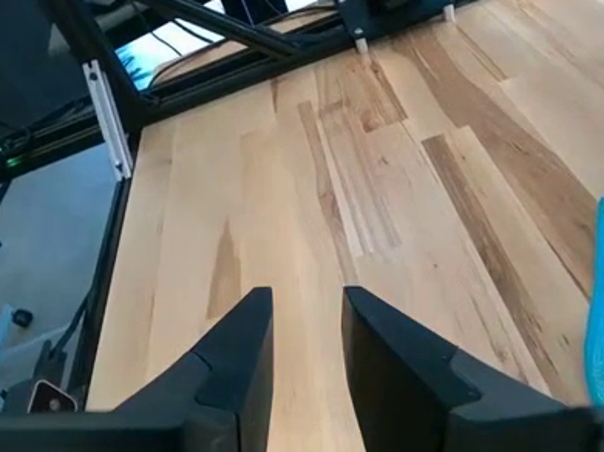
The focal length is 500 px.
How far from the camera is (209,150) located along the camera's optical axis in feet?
1.918

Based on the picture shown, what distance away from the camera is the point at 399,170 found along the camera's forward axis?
0.457 metres

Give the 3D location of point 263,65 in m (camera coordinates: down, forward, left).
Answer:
(-0.211, 0.657, 0.051)

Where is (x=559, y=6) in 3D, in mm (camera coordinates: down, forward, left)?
(-236, 553, -276)

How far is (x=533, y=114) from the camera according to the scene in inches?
17.74

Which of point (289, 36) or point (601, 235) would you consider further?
point (289, 36)

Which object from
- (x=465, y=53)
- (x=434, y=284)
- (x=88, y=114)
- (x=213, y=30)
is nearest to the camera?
(x=434, y=284)

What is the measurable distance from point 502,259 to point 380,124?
20.7 centimetres

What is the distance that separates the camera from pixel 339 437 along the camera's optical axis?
0.310m

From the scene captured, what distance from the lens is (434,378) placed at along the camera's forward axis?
68 mm

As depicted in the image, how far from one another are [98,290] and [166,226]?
0.093 meters

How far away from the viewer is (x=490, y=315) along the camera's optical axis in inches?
13.14

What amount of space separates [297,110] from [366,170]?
0.155 metres

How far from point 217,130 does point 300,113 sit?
0.356 feet

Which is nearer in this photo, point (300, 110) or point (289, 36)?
point (300, 110)

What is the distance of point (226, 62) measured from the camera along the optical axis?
68.8 centimetres

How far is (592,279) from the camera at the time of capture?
0.329 m

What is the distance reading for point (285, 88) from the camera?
625 mm

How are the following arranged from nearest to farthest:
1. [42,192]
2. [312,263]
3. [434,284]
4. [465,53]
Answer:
[434,284] → [312,263] → [465,53] → [42,192]

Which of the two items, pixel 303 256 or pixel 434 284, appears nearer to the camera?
pixel 434 284

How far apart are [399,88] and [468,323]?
0.975ft

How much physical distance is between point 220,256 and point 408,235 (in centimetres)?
16.8

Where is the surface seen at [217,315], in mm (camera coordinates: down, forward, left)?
(73, 406, 70)
